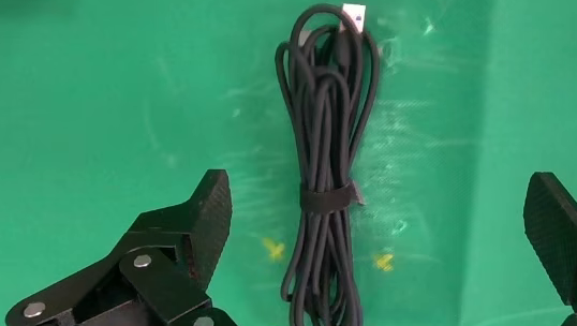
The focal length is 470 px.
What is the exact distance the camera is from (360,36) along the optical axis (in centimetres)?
24.8

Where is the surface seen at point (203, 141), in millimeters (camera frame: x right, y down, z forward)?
(-49, -13, 286)

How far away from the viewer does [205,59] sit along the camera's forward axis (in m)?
0.273

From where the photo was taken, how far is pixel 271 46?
265 mm

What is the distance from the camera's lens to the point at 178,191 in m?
0.296

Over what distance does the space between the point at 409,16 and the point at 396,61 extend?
0.025m

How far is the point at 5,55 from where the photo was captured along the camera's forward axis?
0.969 feet

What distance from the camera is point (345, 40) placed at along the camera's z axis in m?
0.248

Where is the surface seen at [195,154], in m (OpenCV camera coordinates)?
(-0.054, -0.005, 0.289)

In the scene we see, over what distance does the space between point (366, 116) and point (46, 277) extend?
236mm

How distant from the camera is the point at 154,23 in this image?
273 millimetres

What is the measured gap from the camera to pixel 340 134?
0.257 metres

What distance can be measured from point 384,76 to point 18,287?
0.278 meters

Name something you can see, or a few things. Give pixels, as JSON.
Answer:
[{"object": "data cable", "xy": [326, 183]}]

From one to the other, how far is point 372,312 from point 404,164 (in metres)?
0.101
